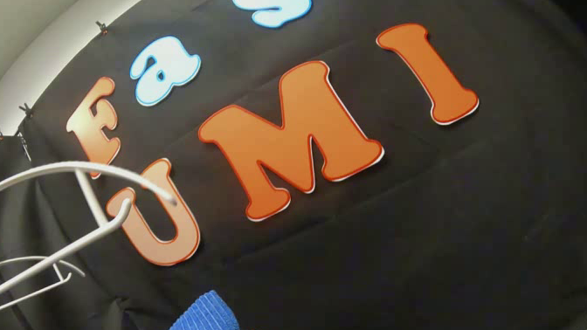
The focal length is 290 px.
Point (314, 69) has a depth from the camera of 68 centimeters.
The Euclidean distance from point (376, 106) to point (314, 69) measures 18 centimeters.
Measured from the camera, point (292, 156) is 68 centimeters away.
